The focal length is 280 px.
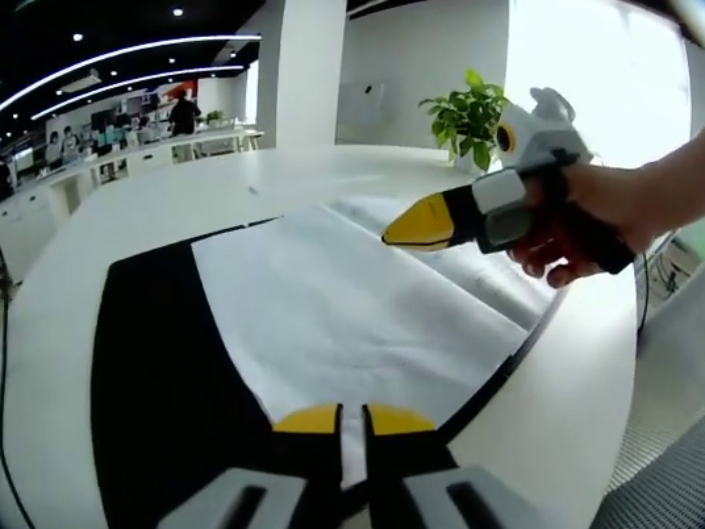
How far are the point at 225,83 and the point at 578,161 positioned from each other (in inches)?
283.81

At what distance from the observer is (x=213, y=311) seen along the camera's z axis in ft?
0.626

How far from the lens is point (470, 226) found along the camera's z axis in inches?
6.37

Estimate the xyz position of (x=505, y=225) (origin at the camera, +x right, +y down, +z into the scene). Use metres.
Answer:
(0.096, -0.025, 0.155)

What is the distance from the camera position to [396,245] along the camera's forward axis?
0.185 m

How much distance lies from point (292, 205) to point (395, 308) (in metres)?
0.264

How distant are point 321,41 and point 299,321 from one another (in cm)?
312.7

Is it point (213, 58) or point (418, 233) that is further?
point (213, 58)

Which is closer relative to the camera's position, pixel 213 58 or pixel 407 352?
pixel 407 352

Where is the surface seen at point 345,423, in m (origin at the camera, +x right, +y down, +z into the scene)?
(-0.004, 0.080, 0.124)

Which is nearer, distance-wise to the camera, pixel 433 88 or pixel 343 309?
pixel 343 309

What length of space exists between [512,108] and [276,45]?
9.627ft

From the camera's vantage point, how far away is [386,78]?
2820 mm

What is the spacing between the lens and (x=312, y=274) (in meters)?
0.239

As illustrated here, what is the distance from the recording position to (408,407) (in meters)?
0.133

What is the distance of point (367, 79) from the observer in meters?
3.037

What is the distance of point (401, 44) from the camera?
2494mm

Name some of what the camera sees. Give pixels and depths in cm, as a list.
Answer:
- blank page [325, 308]: 20.1 cm
